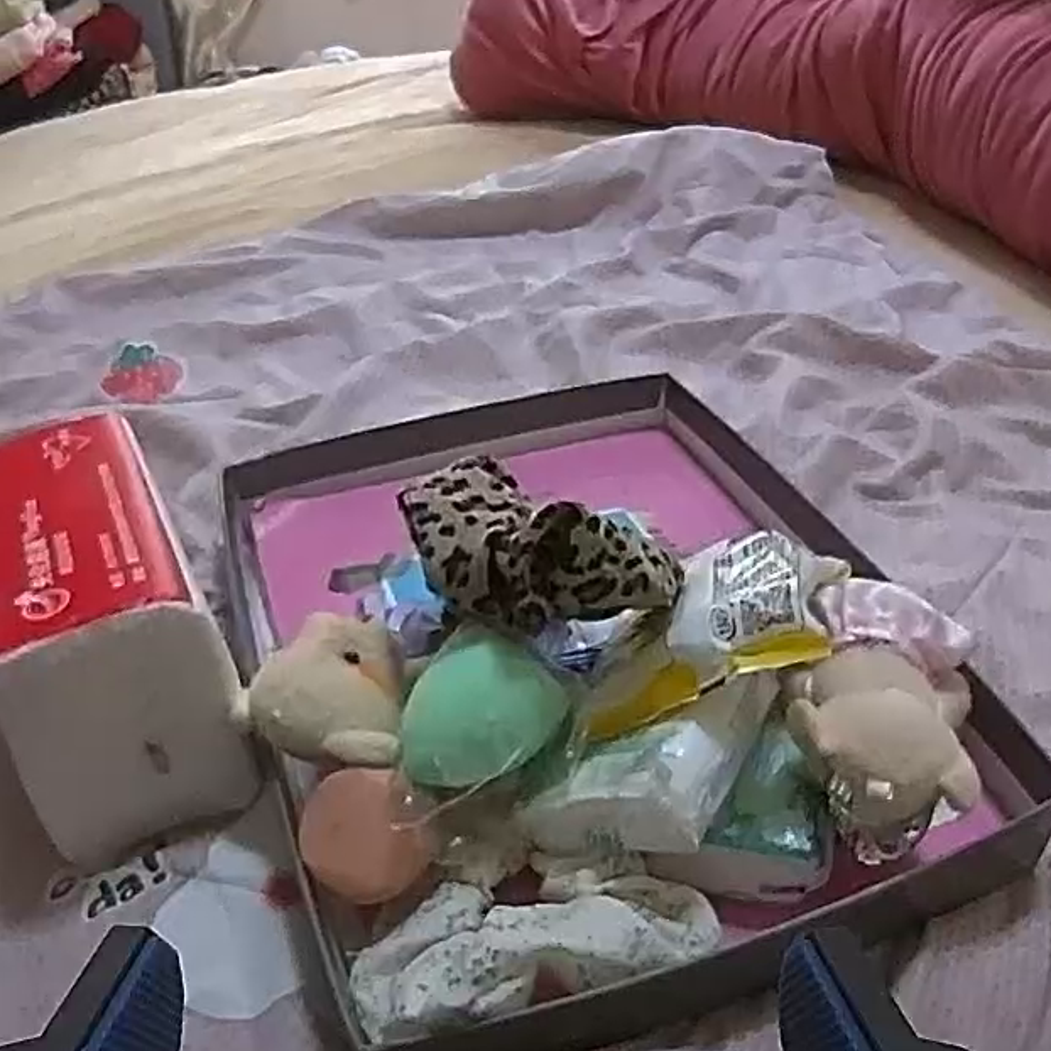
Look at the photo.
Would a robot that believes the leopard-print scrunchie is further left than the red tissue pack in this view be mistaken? yes
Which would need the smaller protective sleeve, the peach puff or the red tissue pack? the peach puff
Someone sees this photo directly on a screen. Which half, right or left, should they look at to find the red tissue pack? left
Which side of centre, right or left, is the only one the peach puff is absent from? right
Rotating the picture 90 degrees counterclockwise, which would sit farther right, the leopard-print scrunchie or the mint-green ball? the mint-green ball
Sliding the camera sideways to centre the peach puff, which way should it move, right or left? left
